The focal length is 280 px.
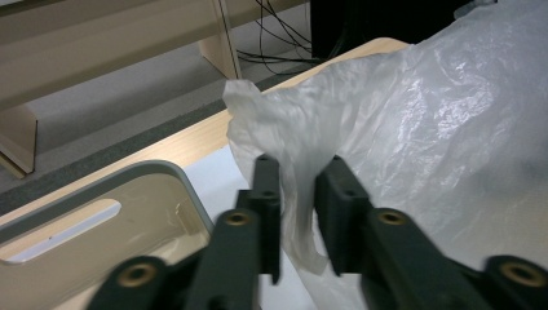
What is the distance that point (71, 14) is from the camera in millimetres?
1157

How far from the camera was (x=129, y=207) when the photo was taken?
8.95 inches

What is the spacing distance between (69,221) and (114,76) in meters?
2.24

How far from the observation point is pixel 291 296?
21.8 cm

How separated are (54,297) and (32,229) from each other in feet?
0.25

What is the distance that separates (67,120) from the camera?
1747mm

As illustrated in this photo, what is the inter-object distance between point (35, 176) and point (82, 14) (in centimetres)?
84.8

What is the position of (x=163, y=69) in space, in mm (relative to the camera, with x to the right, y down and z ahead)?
(-827, -649, 2098)

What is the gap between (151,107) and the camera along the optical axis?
1.75 metres

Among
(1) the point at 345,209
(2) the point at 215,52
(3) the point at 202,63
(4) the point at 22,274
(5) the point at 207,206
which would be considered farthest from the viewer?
(3) the point at 202,63

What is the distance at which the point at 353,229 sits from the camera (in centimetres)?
8.0

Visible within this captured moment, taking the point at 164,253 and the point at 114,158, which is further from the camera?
the point at 114,158

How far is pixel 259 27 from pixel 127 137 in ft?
3.44

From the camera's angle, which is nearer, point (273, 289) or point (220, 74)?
point (273, 289)

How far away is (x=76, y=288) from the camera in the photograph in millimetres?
236

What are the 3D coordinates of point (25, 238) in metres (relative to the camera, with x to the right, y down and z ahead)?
(-0.187, 0.062, 0.209)

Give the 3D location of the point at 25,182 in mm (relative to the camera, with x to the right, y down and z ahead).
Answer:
(-1250, 137, 1399)

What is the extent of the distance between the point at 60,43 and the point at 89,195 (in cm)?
135.8

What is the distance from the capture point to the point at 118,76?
6.852 ft

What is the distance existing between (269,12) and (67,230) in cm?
157.1

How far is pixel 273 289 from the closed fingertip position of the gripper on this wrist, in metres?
0.15

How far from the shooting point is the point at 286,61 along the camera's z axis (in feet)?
6.11

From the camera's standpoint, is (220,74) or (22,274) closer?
(22,274)

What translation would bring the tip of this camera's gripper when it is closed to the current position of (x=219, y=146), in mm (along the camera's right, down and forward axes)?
(-84, -20, 267)

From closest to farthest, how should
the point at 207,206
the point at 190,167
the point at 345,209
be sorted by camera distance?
the point at 345,209
the point at 207,206
the point at 190,167

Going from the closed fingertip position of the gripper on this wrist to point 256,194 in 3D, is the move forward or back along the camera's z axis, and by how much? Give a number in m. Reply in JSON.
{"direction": "back", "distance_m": 0.032}

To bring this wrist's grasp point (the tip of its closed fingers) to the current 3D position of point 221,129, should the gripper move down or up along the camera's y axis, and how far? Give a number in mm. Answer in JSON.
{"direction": "up", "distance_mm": 45}
